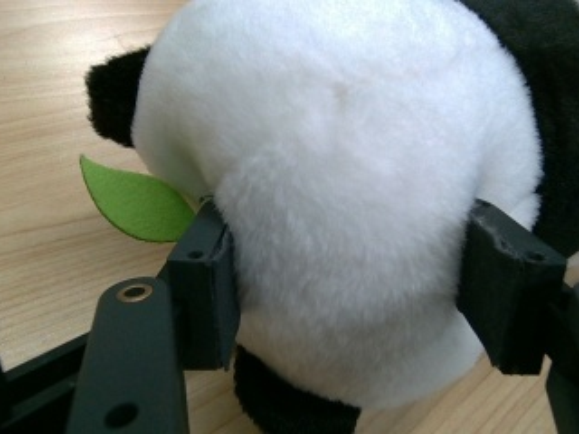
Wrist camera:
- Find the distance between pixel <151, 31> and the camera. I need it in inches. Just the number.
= 10
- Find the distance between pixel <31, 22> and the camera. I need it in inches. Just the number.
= 9
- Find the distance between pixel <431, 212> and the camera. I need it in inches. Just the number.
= 4
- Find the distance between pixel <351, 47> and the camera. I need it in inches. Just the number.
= 4
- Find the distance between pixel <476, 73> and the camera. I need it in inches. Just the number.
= 4
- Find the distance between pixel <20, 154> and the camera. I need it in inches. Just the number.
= 7
